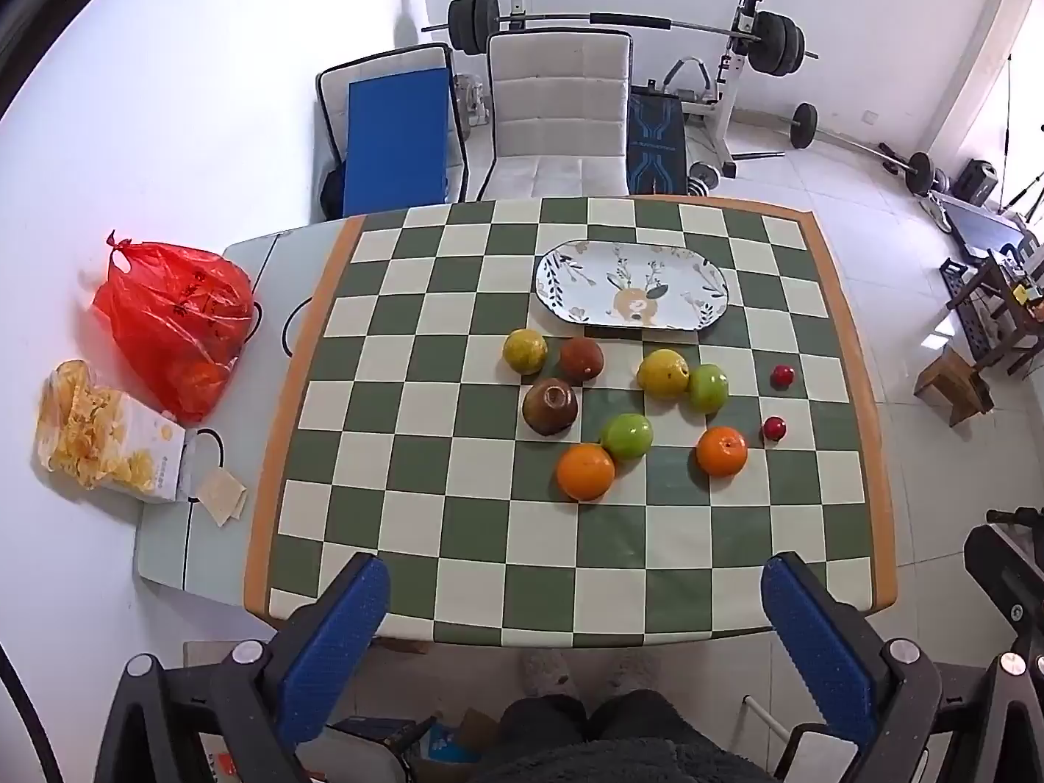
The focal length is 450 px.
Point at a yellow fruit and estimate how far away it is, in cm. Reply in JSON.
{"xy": [663, 373], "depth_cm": 53.4}
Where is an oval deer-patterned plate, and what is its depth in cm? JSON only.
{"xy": [593, 283], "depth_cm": 63.8}
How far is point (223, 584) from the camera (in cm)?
46.4
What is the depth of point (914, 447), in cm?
133.1
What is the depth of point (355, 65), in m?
0.865
